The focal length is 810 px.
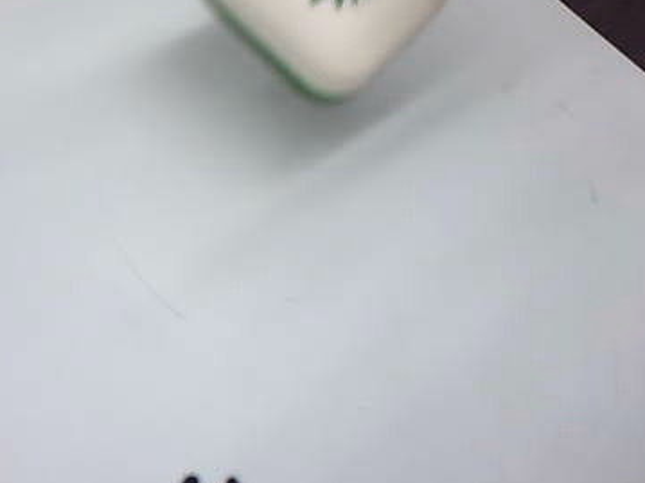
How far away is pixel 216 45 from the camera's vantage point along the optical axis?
452mm

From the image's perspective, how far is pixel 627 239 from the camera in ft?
1.56

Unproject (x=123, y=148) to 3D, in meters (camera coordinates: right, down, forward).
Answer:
(-0.099, -0.046, 0.398)

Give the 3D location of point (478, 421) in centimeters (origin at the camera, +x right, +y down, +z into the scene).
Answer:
(7.1, 8.2, 38.4)

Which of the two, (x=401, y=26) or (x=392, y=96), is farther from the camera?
(x=392, y=96)

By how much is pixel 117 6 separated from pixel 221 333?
0.20 metres

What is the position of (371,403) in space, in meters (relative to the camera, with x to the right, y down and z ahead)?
(0.021, 0.072, 0.371)

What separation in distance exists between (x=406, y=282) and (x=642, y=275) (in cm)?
14.4

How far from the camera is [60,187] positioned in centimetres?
37.6

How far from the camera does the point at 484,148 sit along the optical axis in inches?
18.80

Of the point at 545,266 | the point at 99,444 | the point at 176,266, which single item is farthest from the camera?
the point at 545,266

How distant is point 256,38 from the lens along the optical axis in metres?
0.35

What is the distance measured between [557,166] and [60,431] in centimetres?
31.7

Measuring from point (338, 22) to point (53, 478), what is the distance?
8.54 inches

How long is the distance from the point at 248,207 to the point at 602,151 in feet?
0.78

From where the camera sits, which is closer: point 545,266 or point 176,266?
point 176,266

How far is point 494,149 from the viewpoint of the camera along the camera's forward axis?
1.572 feet

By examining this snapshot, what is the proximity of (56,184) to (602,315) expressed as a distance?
285 millimetres

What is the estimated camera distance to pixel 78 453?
0.32 metres

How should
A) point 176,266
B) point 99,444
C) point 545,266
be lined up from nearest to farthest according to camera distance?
point 99,444 < point 176,266 < point 545,266

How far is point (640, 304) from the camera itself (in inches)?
17.75

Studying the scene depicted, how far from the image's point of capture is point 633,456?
1.316 ft

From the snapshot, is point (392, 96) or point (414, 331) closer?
point (414, 331)
